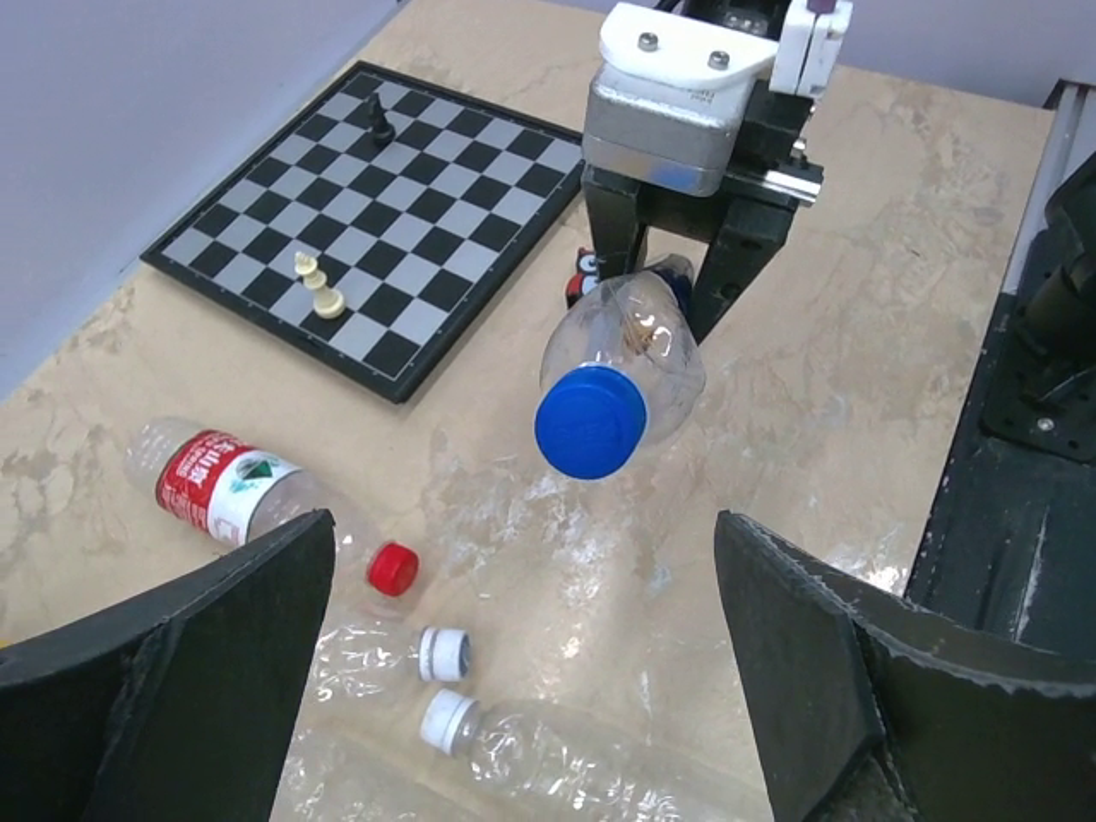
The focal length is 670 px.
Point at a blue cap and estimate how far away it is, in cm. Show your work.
Pixel: (591, 418)
Opposite edges: (550, 463), (631, 382)
Span in the image = sqrt((631 - 550)^2 + (463 - 382)^2) = 115 px
Real span: about 3.4 cm
Distance from the camera = focal length * real span / span in the image = 670 * 3.4 / 115 = 19.8 cm
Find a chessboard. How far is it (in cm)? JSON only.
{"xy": [420, 223], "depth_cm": 58.5}
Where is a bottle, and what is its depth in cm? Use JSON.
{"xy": [622, 343], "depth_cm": 22.8}
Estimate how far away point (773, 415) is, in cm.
48.4
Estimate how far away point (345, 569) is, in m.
0.420
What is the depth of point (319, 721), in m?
0.394
